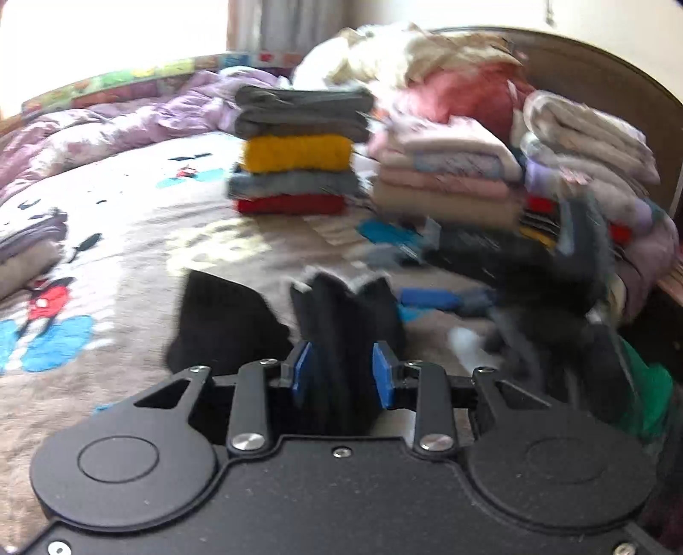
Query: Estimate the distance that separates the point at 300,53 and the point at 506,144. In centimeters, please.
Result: approximately 151.8 cm
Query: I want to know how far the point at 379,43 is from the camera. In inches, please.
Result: approximately 28.7 in
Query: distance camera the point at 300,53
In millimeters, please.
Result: approximately 1572 mm
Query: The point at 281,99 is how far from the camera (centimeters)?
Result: approximately 46.2 cm
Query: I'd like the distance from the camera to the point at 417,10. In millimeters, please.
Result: approximately 1184 mm
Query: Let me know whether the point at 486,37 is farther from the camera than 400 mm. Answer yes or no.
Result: yes
